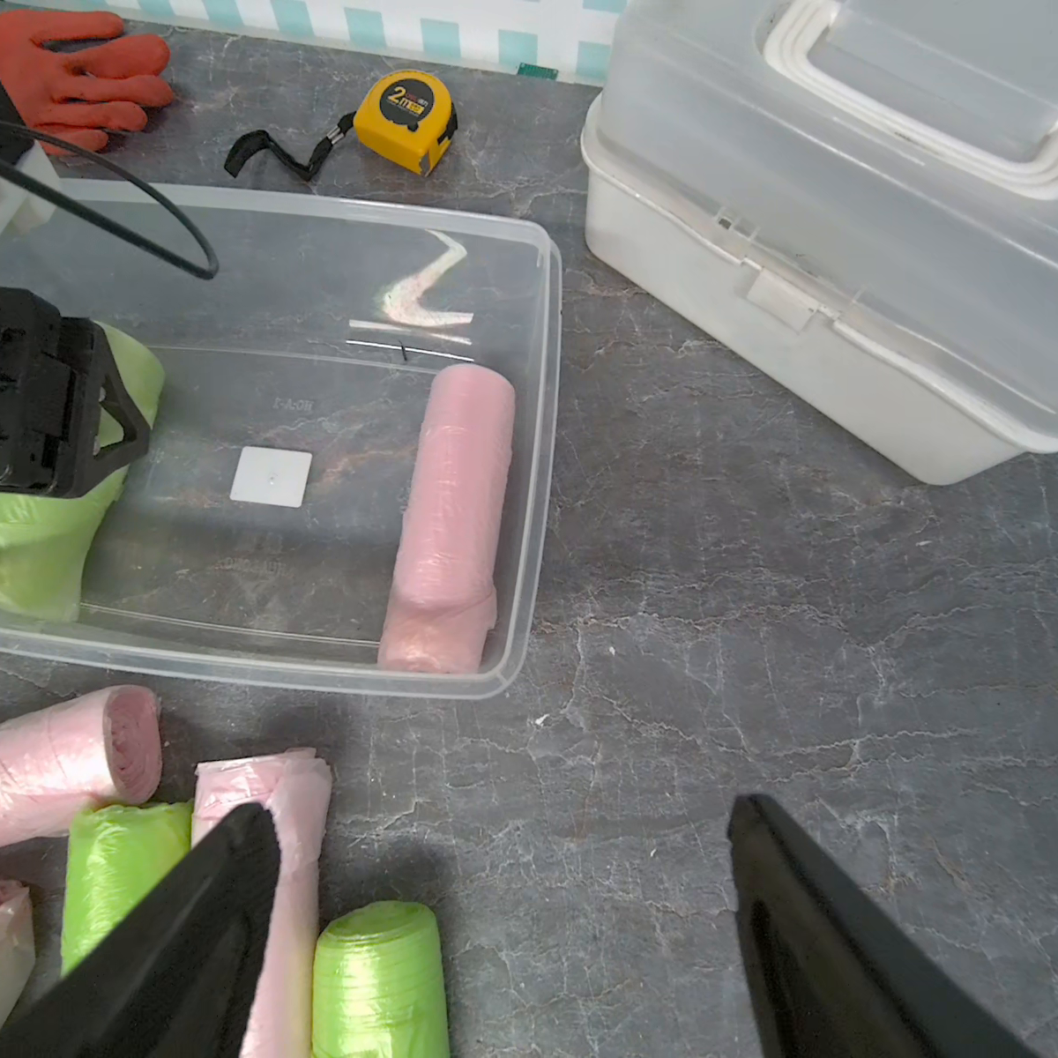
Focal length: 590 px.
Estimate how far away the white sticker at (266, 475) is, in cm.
33.5
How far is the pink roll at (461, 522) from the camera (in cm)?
29.8
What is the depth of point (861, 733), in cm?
28.8
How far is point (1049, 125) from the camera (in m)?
0.235
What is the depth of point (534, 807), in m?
0.281
